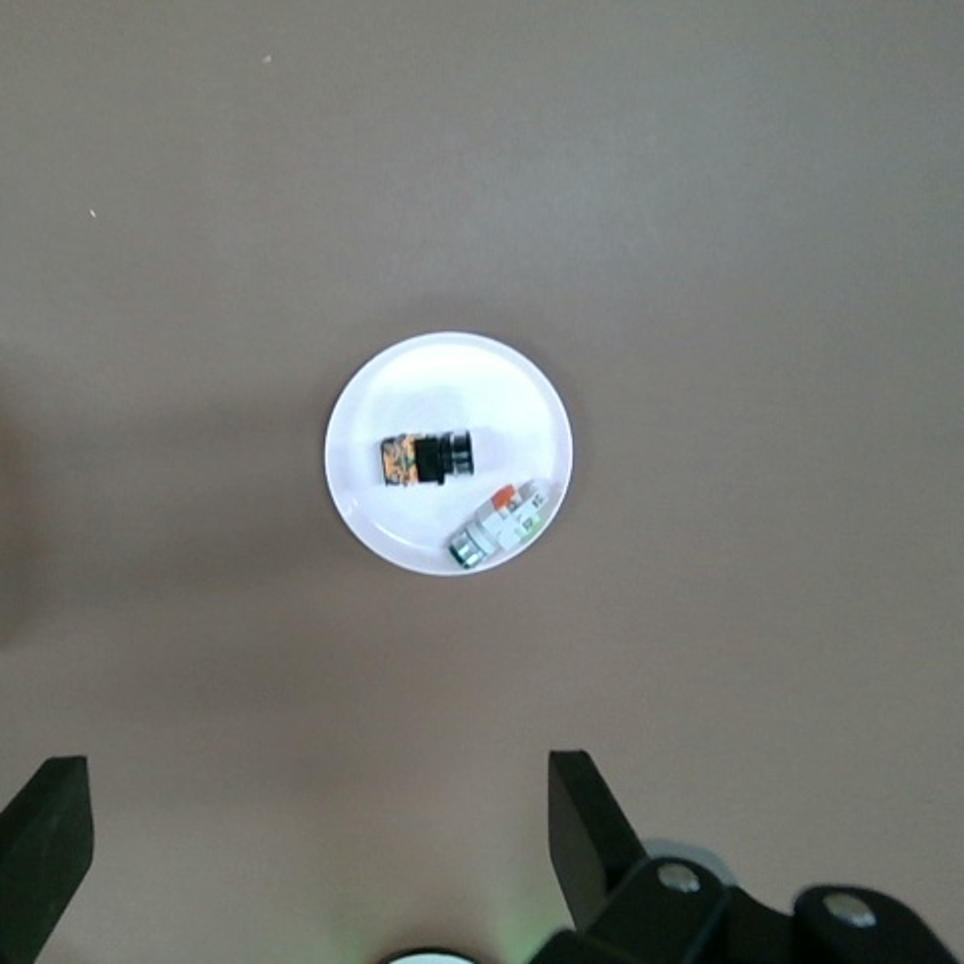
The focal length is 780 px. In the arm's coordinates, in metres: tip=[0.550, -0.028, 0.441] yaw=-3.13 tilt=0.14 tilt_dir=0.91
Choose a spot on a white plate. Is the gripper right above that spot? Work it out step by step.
White plate: pixel (428, 384)
Spot straight below the gripper: (399, 437)
Gap right in the picture ~ 0.021 m
Gap up in the picture ~ 0.039 m
Picture right, in the arm's axes = (cos(yaw), sin(yaw)) = (cos(-3.13), sin(-3.13)) = (-1.000, -0.012)
Picture up, in the arm's axes = (-sin(yaw), cos(yaw)) = (0.012, -1.000)
Move = gap right * picture right + gap up * picture up = 0.021 * (-1.000, -0.012) + 0.039 * (0.012, -1.000) = (-0.021, -0.039) m
New position = tip + move = (0.550, -0.028) + (-0.021, -0.039) = (0.529, -0.067) m
Distance to move = sqrt((-0.021)**2 + (-0.039)**2) = 0.044 m
Lined up (within 0.02 m)? 0.044 >= 0.02, so no
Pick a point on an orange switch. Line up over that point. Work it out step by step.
Orange switch: pixel (428, 458)
Spot straight below the gripper: (399, 437)
Gap right in the picture ~ 0.022 m
Gap up in the picture ~ -0.014 m
Picture right, in the arm's axes = (cos(yaw), sin(yaw)) = (cos(-3.13), sin(-3.13)) = (-1.000, -0.012)
Picture up, in the arm's axes = (-sin(yaw), cos(yaw)) = (0.012, -1.000)
Move = gap right * picture right + gap up * picture up = 0.022 * (-1.000, -0.012) + (-0.014) * (0.012, -1.000) = (-0.022, 0.014) m
New position = tip + move = (0.550, -0.028) + (-0.022, 0.014) = (0.528, -0.014) m
Distance to move = sqrt((-0.022)**2 + 0.014**2) = 0.026 m
Lined up to begin with (within 0.02 m)? 0.026 >= 0.02, so no
